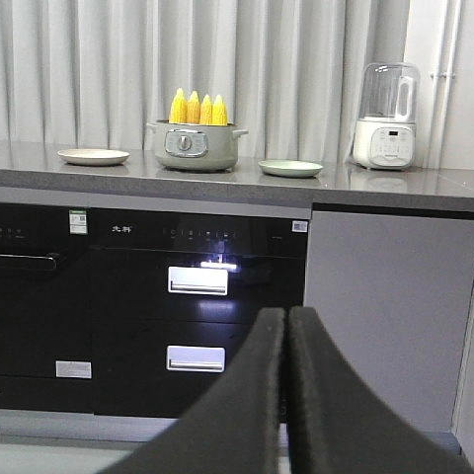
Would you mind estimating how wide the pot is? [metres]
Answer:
0.13 meters
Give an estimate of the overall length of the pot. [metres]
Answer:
0.24 meters
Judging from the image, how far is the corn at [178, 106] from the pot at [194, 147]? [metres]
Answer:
0.20 meters
